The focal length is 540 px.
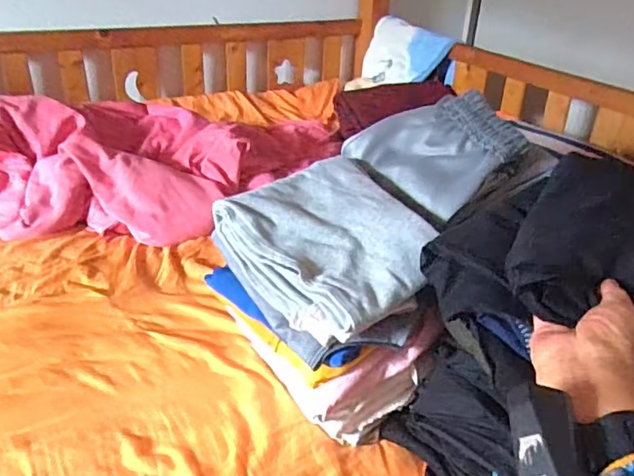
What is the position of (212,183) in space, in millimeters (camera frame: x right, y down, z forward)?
(-201, -105, 1047)

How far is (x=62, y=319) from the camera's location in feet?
2.501

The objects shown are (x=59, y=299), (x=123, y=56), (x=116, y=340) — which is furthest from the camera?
(x=123, y=56)

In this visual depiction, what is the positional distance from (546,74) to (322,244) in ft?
3.143

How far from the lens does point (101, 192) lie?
98.8cm

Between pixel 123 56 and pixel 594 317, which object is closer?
pixel 594 317

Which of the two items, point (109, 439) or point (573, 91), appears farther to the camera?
point (573, 91)

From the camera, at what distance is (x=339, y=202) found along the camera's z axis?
0.602 m

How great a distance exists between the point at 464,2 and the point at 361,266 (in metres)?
1.825

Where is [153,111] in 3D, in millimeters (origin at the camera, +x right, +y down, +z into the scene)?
(-381, -295, 1279)

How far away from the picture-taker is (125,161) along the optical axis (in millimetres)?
1028

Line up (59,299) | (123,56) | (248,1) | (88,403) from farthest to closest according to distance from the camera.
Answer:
(248,1) → (123,56) → (59,299) → (88,403)

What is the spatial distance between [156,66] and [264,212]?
1.200 m

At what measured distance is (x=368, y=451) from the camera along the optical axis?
59.7cm

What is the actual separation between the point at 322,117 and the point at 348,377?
126.9cm

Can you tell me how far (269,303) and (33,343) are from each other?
36.9 centimetres

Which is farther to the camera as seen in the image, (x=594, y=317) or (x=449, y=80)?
(x=449, y=80)

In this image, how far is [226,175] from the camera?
1.051 metres

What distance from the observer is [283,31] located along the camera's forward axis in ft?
5.750

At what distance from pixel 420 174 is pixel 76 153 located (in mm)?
692

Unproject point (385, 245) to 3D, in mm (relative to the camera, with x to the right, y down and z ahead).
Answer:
(70, 7, 557)

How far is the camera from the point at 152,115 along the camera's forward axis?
4.143 feet

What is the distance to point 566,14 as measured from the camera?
6.523 feet
